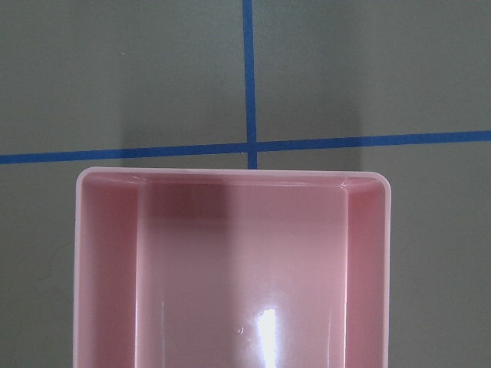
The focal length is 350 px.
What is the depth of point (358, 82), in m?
0.368
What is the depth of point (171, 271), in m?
0.381
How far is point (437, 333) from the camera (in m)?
0.360
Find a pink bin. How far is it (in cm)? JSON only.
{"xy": [209, 268], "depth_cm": 37.7}
